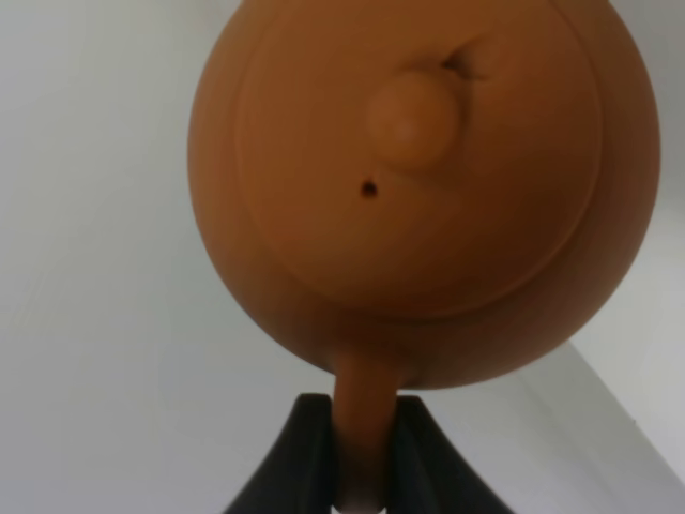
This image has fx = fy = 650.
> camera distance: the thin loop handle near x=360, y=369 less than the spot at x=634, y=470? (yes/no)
yes
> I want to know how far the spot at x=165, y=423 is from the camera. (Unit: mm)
about 336 mm
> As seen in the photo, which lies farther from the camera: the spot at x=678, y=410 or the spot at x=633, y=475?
the spot at x=633, y=475
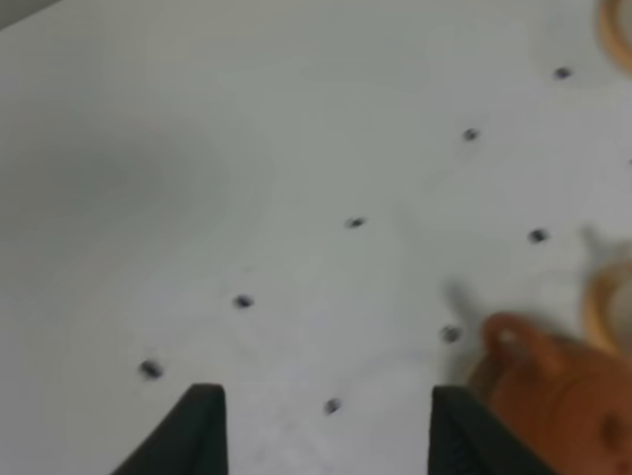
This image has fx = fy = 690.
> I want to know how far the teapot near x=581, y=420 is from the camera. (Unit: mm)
about 302 mm
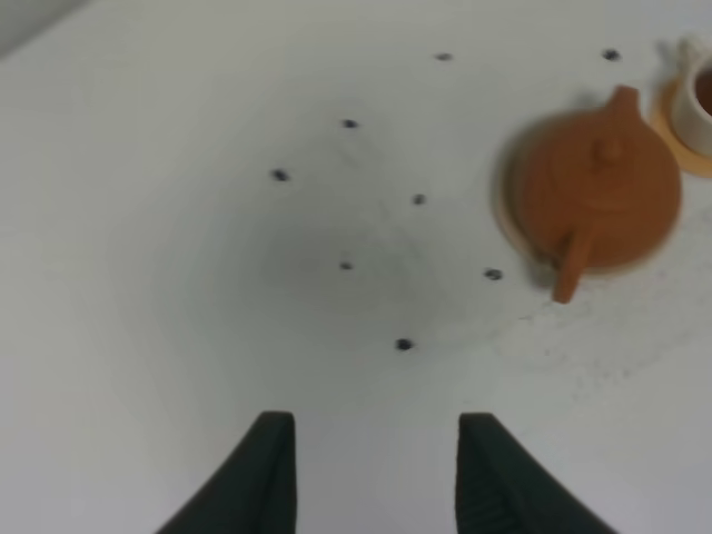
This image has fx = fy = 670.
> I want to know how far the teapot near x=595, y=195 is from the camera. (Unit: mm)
about 341 mm
